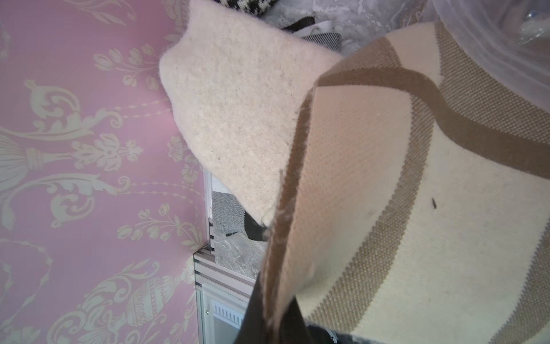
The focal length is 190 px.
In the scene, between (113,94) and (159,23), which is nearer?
(113,94)

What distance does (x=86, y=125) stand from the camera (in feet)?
0.933

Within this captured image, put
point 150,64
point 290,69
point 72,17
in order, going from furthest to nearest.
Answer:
point 150,64
point 72,17
point 290,69

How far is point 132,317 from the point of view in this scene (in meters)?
0.359

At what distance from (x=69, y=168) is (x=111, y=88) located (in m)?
0.129

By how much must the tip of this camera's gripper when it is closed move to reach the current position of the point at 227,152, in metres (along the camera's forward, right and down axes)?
(0.188, -0.067, -0.074)

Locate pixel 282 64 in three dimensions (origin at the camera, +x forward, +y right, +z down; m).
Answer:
(0.236, 0.012, -0.120)

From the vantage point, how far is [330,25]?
0.859 feet

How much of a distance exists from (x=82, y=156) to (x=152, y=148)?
0.336 ft

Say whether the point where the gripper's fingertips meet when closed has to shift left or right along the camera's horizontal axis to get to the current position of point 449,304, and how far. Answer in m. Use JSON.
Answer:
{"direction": "right", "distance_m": 0.111}

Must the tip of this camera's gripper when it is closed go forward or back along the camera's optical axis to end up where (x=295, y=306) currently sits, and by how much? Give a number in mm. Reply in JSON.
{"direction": "back", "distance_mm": 27}

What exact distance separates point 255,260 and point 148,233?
0.214 m

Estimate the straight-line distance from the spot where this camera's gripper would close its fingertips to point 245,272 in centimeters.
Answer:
34.3

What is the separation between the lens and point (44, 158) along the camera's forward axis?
251mm

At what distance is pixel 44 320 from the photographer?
0.856 feet

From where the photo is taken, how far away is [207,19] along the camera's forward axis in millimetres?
270

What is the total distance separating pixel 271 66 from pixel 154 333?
0.527 m

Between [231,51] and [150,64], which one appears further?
[150,64]

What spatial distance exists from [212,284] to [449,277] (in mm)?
465

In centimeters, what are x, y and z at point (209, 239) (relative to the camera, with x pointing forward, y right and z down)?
(46.4, -15.2, 15.9)

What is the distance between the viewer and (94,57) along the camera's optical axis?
28.7 cm

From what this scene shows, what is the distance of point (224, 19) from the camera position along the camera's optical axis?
25.6 centimetres

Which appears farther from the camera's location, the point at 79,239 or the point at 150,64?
the point at 150,64

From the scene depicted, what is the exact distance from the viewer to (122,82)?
0.321m

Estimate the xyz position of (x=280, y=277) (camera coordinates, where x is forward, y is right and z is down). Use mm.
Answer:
(72, 3, 38)

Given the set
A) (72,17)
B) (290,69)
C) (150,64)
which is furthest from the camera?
(150,64)

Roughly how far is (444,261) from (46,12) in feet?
1.560
